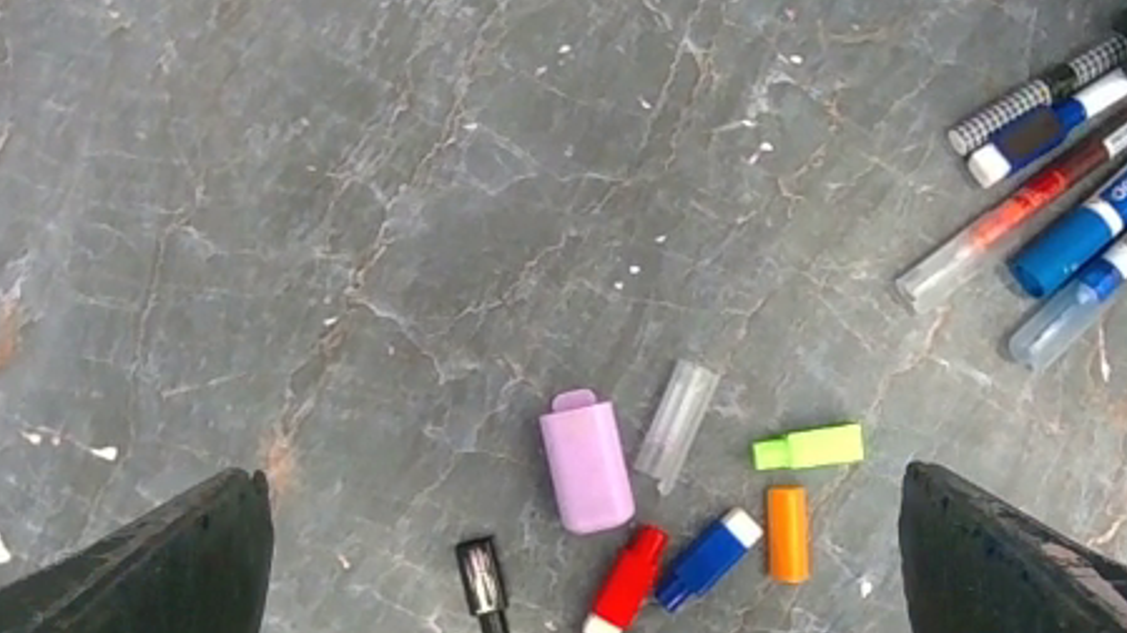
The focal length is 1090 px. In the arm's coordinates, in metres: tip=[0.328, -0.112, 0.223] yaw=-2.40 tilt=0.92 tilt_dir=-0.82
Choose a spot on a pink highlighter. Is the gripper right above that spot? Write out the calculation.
Pink highlighter: pixel (588, 473)
Spot straight below the gripper: (586, 435)
Error right in the image ≈ 0.000 m
Error up in the image ≈ -0.011 m
Image right, in the arm's axes = (cos(yaw), sin(yaw)) = (cos(-2.40), sin(-2.40)) = (-0.737, -0.675)
Image up, in the arm's axes = (-sin(yaw), cos(yaw)) = (0.675, -0.737)
Move = error right × image right + error up × image up = 0.000 × (-0.737, -0.675) + (-0.011) × (0.675, -0.737) = (-0.007, 0.008) m
Goal = tip + move = (0.328, -0.112) + (-0.007, 0.008) = (0.321, -0.104) m
Length of the move = √((-0.007)² + 0.008²) = 0.011 m
Lined up (within 0.02 m)? 0.011 < 0.02, so yes
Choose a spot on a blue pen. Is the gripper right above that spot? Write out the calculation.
Blue pen: pixel (1068, 312)
Spot straight below the gripper: (586, 435)
Error right in the image ≈ 0.160 m
Error up in the image ≈ 0.040 m
Image right, in the arm's axes = (cos(yaw), sin(yaw)) = (cos(-2.40), sin(-2.40)) = (-0.737, -0.675)
Image up, in the arm's axes = (-sin(yaw), cos(yaw)) = (0.675, -0.737)
Move = error right × image right + error up × image up = 0.160 × (-0.737, -0.675) + 0.040 × (0.675, -0.737) = (-0.091, -0.137) m
Goal = tip + move = (0.328, -0.112) + (-0.091, -0.137) = (0.237, -0.249) m
Length of the move = √((-0.091)² + (-0.137)²) = 0.164 m
Lined up (within 0.02 m)? 0.164 ≥ 0.02, so no
